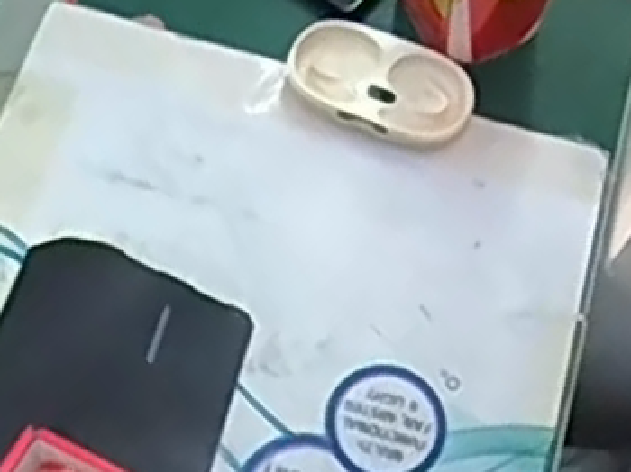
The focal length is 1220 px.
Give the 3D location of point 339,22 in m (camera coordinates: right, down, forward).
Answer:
(0.013, -0.112, 0.636)

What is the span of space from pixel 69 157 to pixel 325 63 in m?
0.140

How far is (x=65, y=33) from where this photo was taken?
63.5 cm

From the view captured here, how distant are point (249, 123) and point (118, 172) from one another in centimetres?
7.1

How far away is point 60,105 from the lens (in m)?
0.623

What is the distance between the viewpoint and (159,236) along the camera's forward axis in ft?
1.977

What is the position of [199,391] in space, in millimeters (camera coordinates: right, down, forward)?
(-55, 73, 579)

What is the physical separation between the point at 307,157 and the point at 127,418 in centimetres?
15.8

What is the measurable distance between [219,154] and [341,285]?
3.60 inches

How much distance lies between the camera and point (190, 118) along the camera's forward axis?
620 millimetres

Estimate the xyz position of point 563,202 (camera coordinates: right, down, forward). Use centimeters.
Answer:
(12.5, -1.7, 61.9)

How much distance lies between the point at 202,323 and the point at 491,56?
0.690 ft

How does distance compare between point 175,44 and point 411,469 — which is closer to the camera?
point 411,469

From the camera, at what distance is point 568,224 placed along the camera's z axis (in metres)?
0.615

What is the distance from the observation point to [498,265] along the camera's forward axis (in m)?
0.609

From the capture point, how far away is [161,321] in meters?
0.589

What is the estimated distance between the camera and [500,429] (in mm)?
578

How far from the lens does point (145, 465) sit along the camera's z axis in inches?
22.29

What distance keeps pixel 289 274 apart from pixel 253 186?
50mm
